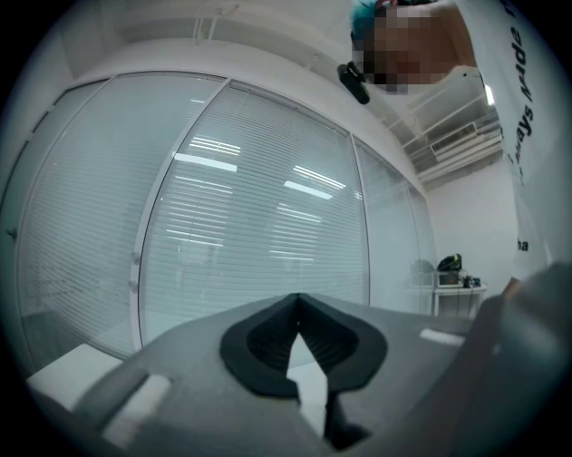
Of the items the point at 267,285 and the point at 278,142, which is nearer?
the point at 267,285

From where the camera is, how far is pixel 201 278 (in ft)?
1.250

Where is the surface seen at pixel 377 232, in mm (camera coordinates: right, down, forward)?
(797, 37, 1057)

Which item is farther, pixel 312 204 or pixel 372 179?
pixel 372 179

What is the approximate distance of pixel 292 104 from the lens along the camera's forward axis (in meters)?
0.929

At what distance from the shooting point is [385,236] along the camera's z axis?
3.641 feet

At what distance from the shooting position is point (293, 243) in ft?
2.020

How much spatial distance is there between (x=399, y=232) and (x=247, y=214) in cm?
159.9

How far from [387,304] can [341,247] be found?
0.821m

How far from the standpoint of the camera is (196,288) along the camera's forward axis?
0.365 meters

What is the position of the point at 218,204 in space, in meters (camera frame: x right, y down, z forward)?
(-0.244, -0.087, 0.465)

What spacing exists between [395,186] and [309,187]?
156.5 cm

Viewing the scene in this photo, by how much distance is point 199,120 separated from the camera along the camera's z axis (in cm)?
49.3

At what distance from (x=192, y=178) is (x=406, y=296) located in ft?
6.773

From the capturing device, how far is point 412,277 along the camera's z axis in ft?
4.155

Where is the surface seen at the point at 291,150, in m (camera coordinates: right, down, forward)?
(0.031, -0.468, 0.758)

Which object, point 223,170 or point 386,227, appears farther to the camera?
point 386,227

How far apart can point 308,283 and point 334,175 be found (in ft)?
2.458

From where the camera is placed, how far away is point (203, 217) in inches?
16.81

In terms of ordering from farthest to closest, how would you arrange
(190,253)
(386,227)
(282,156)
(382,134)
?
1. (382,134)
2. (386,227)
3. (282,156)
4. (190,253)

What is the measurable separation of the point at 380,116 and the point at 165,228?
371.2cm

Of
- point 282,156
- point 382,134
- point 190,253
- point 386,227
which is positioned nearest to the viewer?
point 190,253

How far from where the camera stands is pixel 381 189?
4.149 feet
